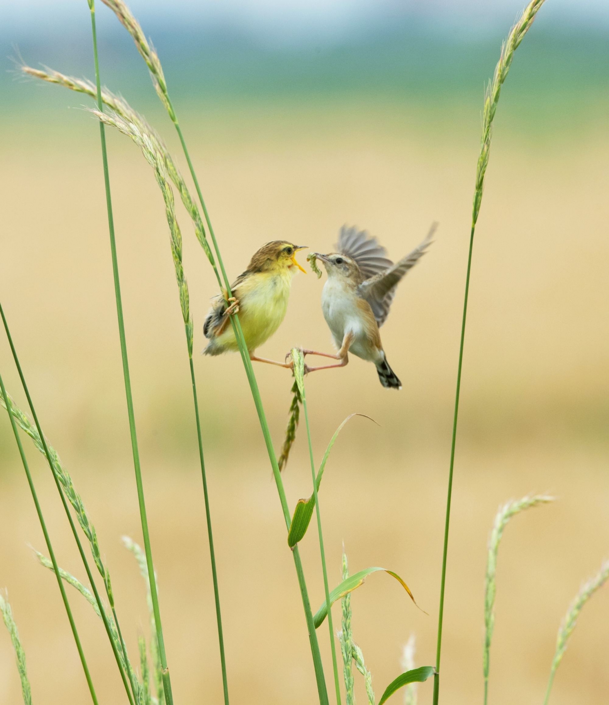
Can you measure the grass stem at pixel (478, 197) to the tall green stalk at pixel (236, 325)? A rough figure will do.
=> 0.12 m
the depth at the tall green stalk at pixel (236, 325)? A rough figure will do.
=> 0.47 m
